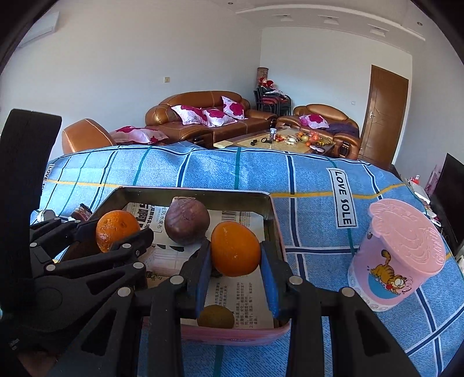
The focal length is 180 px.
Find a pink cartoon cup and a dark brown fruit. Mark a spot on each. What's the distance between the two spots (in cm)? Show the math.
Pink cartoon cup: pixel (380, 266), depth ≈ 10.3 cm
Dark brown fruit: pixel (187, 217), depth ≈ 16.6 cm
Offset across the image ≈ 17.2 cm
Depth offset = 16.6 - 10.3 = 6.3 cm
Straight-line distance = sqrt(offset across the image^2 + depth offset^2) = sqrt(17.2^2 + 6.3^2) = 18.3 cm
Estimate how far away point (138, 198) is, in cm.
21.6
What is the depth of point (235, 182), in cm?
24.7
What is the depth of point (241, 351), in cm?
10.3
